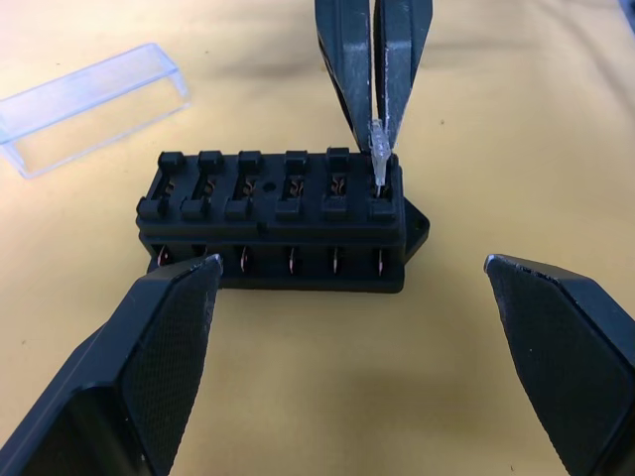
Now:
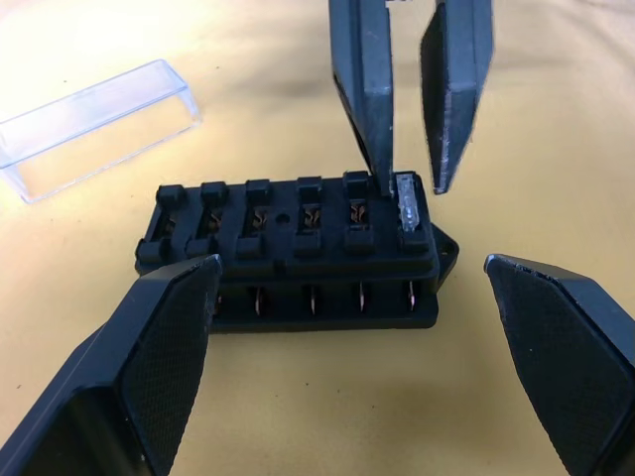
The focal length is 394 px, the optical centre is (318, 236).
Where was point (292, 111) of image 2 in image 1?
[278, 93]
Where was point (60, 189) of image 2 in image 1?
[56, 165]
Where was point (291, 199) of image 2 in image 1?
[278, 170]
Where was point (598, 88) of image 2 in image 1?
[562, 74]
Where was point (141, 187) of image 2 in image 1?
[135, 163]
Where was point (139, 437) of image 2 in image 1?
on the gripper
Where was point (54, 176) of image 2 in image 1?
[50, 153]
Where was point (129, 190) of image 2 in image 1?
[123, 166]
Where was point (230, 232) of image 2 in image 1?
[219, 199]
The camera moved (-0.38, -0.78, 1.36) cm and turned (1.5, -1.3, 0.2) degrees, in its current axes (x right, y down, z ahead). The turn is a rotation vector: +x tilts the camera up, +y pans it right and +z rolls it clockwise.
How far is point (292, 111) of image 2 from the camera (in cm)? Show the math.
Same point in image 1: (278, 93)
Lens distortion: small
With the camera's turn undone = (278, 93) rotated by (-1.5, 1.3, -0.2) degrees = (287, 105)
Shift in y = 105 - 111 = -6 px, too small to triangulate
Depth ≈ 20.2 cm
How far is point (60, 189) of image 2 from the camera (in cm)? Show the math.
Same point in image 1: (56, 165)
Lens distortion: small
With the camera's turn undone = (56, 165) rotated by (-1.5, 1.3, -0.2) degrees = (70, 177)
Shift in y = 177 - 189 = -12 px
Pixels from centre = 177 - 236 = -59 px
Depth = (focal length * move down - pixels from centre * move ahead) / shift = (394 * (-0.78) - (-59) * 1.36) / (-12) = (-307.32 - (-80.24)) / (-12) = -227.08 / (-12) = 18.9 cm
